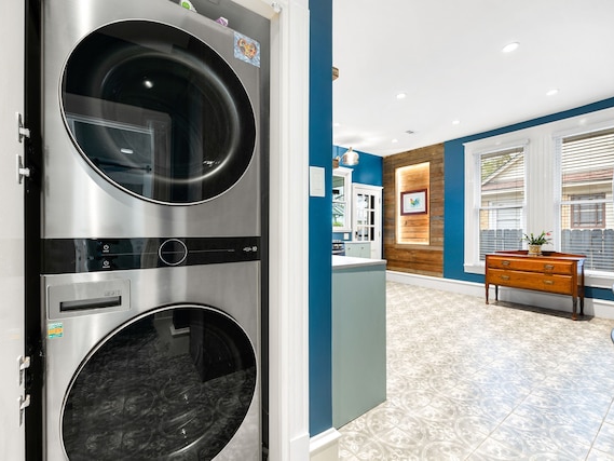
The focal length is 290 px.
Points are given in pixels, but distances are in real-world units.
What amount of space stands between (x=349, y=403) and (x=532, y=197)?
4.51m

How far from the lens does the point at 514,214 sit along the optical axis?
15.9 feet

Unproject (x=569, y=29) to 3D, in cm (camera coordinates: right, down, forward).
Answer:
(217, -167, 252)

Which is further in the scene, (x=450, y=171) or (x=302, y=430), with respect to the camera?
(x=450, y=171)

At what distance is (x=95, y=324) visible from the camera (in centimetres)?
71

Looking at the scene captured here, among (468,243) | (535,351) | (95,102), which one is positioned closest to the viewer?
(95,102)

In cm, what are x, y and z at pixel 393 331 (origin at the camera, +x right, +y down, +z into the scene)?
(92, 109, 318)

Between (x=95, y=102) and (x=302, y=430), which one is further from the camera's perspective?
(x=302, y=430)

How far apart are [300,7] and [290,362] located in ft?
4.41

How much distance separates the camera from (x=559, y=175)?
432 cm

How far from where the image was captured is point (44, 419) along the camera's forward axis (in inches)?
25.8

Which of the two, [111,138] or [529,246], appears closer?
[111,138]

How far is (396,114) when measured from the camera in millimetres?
4383

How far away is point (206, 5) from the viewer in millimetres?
1139

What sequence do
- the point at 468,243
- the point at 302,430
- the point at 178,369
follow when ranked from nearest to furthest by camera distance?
1. the point at 178,369
2. the point at 302,430
3. the point at 468,243

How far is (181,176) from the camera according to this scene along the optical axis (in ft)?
2.73

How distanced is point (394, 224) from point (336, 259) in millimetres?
5109

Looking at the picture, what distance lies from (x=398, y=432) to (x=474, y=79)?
3.55 metres

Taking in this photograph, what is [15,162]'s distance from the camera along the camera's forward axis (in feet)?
1.76

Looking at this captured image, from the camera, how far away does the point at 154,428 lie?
0.80 m

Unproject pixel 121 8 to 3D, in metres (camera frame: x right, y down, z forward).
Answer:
(-0.48, -0.57, 0.73)

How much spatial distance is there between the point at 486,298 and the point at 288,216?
4662mm

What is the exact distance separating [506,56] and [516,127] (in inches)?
88.6
